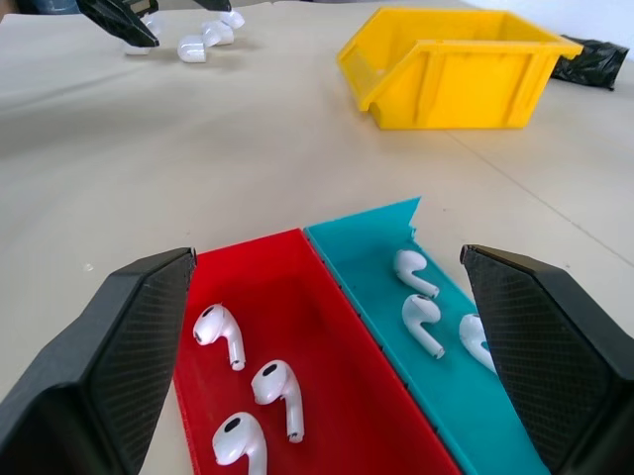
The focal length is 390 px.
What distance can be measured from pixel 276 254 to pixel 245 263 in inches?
0.69

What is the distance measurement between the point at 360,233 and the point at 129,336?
0.176 meters

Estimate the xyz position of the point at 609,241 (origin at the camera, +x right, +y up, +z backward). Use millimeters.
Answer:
(205, -4, -267)

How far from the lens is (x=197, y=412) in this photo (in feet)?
0.544

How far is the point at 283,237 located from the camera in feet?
0.670

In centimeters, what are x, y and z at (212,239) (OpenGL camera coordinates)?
(-6.3, -0.3, -24.7)

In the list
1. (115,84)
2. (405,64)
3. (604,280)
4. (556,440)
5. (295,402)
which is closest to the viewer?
(556,440)

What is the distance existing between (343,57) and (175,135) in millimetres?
207

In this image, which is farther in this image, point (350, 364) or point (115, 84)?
point (115, 84)

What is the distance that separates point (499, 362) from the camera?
0.276ft

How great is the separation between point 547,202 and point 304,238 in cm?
21.1

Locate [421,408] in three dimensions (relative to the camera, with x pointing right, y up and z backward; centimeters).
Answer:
(3.9, -6.2, -13.9)

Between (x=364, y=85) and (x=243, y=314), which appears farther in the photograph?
(x=364, y=85)

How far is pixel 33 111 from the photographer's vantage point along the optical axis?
1.203 feet

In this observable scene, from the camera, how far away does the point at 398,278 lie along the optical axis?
232mm

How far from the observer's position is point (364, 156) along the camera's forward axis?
337 millimetres

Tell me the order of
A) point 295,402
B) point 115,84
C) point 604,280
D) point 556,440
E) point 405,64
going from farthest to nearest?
point 115,84 → point 405,64 → point 604,280 → point 295,402 → point 556,440

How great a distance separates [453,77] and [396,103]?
5.3 cm

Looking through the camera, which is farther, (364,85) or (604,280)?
(364,85)

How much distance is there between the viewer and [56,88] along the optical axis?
40.6cm

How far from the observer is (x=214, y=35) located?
48.3cm

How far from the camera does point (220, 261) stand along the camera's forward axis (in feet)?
0.650

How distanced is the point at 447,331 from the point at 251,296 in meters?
0.106
